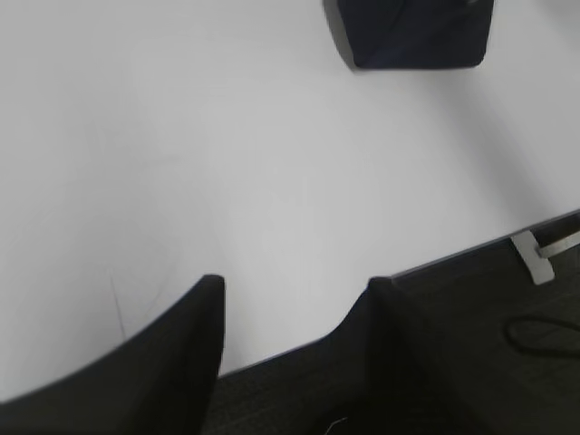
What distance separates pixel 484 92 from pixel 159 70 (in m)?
0.332

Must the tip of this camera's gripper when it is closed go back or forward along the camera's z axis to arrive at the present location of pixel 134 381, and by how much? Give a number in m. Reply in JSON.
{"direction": "back", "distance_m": 0.053}

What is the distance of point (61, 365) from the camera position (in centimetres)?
33.3

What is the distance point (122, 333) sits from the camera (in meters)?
0.345

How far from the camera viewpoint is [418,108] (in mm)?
451

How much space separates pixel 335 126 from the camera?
0.436 metres

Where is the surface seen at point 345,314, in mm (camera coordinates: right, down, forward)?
(45, 91, 360)

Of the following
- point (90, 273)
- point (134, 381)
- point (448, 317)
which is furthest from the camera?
point (448, 317)

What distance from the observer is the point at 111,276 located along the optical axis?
1.188 ft

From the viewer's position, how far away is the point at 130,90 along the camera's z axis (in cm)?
44.0

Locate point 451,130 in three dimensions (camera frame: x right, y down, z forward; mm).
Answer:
(159, -71, 441)

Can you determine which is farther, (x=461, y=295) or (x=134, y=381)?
(x=461, y=295)

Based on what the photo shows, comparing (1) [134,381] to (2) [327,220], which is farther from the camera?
(2) [327,220]

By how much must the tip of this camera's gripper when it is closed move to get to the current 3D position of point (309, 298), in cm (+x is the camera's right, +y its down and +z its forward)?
(1.4, 4.7, 24.3)

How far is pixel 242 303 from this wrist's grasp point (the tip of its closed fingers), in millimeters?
247

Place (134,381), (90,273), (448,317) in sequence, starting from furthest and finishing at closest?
(448,317), (90,273), (134,381)

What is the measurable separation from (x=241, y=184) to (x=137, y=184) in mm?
92

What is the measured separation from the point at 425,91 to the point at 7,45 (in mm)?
426

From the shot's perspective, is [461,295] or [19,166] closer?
[19,166]

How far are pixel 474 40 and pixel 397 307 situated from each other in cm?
41.9

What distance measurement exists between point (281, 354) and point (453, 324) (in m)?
0.957

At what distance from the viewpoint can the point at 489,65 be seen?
0.480 metres

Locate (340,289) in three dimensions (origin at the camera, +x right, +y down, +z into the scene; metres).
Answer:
(0.041, 0.072, 0.368)

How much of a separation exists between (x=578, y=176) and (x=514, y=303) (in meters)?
0.907

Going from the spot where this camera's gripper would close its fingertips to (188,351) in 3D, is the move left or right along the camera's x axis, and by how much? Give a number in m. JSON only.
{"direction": "left", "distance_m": 0.024}

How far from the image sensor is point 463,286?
4.014 ft

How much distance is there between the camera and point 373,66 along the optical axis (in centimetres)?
46.2
